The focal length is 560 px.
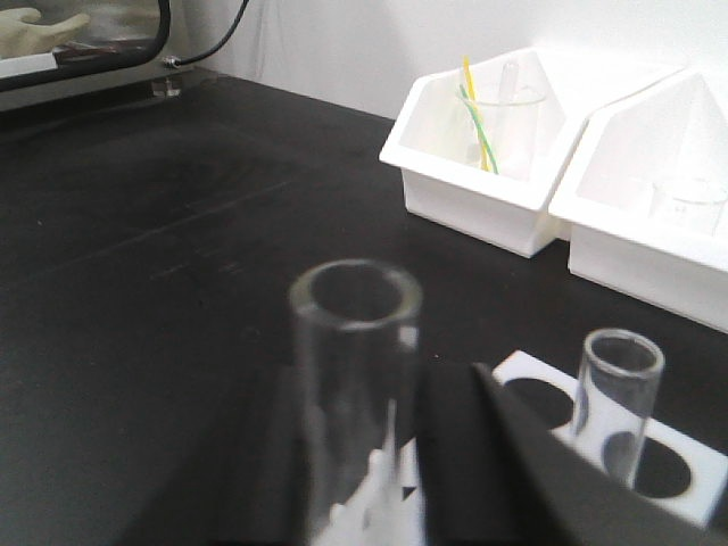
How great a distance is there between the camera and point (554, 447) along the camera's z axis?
0.259 feet

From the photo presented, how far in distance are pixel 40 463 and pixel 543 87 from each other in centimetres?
54.2

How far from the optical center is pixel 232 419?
0.091 m

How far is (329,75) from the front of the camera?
33.64 inches

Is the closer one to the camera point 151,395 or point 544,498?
point 544,498

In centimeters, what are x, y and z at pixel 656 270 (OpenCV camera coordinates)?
(19.5, 1.0, 37.8)

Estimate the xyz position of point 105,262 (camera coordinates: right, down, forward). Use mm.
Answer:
(-211, 6, 463)

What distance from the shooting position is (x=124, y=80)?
0.840m

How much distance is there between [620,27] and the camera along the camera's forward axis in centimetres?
54.5

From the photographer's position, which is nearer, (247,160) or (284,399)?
(284,399)

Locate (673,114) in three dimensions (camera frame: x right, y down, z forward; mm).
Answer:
(262, -120, 481)

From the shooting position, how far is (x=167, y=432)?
304 mm

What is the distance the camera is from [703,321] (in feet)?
1.229

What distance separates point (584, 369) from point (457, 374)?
64mm

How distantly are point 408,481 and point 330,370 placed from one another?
0.163 meters

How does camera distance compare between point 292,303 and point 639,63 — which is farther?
point 639,63

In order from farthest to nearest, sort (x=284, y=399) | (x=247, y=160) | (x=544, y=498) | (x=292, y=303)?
(x=247, y=160) → (x=292, y=303) → (x=284, y=399) → (x=544, y=498)

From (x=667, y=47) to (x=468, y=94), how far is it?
189mm

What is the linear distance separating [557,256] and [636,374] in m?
0.339

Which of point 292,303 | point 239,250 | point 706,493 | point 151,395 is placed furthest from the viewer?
point 239,250

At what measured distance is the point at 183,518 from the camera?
0.068 meters

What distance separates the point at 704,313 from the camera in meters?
0.371

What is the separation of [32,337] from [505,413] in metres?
0.378
